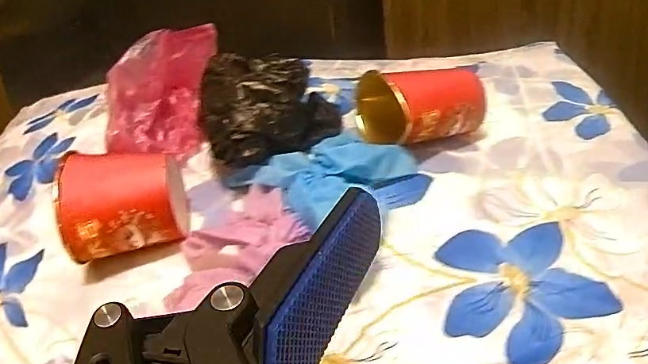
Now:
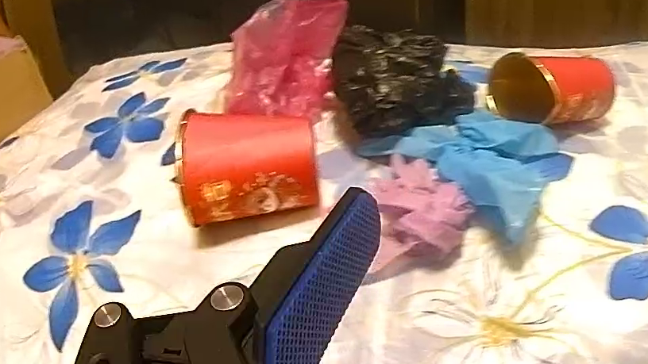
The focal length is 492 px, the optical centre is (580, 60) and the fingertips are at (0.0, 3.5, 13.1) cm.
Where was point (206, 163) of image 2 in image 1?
[78, 204]
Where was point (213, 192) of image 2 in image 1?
[85, 231]
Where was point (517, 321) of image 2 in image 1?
[348, 358]
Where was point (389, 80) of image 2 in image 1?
[245, 109]
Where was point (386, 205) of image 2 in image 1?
[227, 239]
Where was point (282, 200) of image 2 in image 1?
[146, 235]
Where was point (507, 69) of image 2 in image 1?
[369, 87]
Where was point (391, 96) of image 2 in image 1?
[245, 126]
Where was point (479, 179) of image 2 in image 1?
[314, 209]
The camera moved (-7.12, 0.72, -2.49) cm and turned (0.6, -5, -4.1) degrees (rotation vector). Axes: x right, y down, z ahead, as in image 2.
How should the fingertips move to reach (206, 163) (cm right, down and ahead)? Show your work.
In image 1: (78, 204)
Lens distortion: too large to triangulate
Depth ~ 20.0 cm
Right of the camera ~ -19.8 cm
Down from the camera ~ 5.5 cm
Offset = (right, down, depth) - fingertips = (-19.8, 5.5, 20.0) - (0.0, 3.5, 13.1) = (-19.8, 2.0, 6.9) cm
Between the fingers? no
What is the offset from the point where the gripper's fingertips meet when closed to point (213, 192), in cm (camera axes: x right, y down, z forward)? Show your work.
In image 1: (85, 231)
Lens distortion: too large to triangulate
Depth ~ 19.9 cm
Right of the camera ~ -19.4 cm
Down from the camera ~ 7.0 cm
Offset = (right, down, depth) - fingertips = (-19.4, 7.0, 19.9) - (0.0, 3.5, 13.1) = (-19.4, 3.5, 6.8) cm
Between the fingers? no
